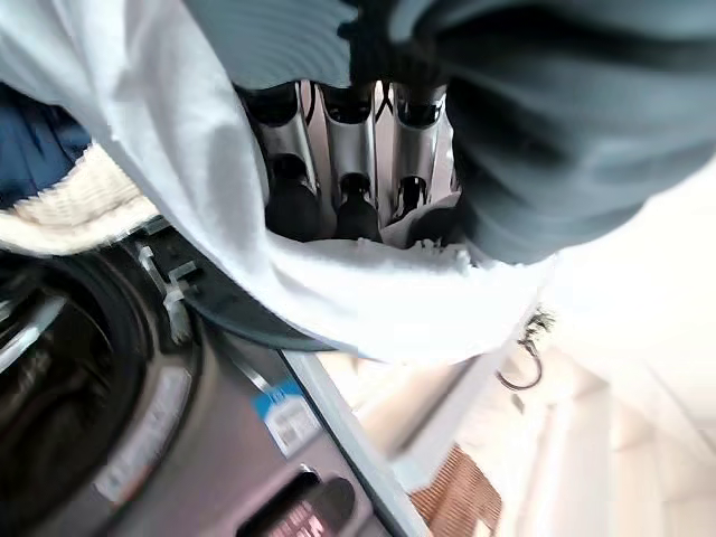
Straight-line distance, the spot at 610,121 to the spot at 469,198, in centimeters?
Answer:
The distance of the spot at 610,121 from the spot at 469,198 is about 3.5 centimeters.
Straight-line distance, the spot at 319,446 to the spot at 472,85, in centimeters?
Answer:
The distance of the spot at 319,446 from the spot at 472,85 is about 36.7 centimeters.
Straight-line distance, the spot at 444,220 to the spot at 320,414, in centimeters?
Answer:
The distance of the spot at 444,220 from the spot at 320,414 is about 33.3 centimeters.
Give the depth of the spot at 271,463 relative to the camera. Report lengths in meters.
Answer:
In camera coordinates, the spot at 271,463 has a depth of 0.325 meters.
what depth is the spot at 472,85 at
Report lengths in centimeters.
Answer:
The spot at 472,85 is at a depth of 6.4 centimeters.
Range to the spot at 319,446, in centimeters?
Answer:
The spot at 319,446 has a depth from the camera of 36.3 centimeters.
